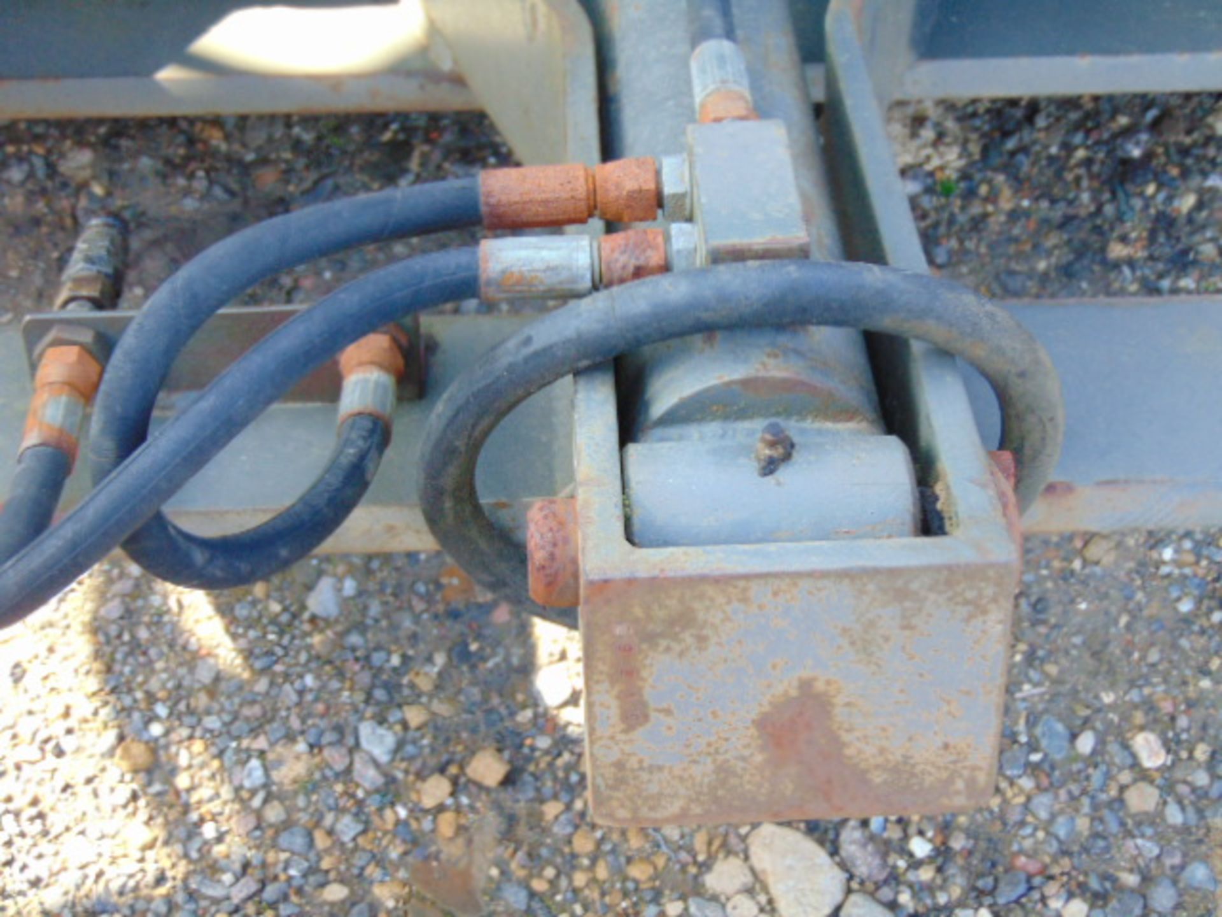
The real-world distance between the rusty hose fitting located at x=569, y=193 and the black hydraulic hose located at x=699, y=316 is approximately 11 cm.
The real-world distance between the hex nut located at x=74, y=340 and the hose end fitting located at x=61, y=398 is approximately 4 cm.
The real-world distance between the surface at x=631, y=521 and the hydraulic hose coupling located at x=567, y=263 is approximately 12 cm.
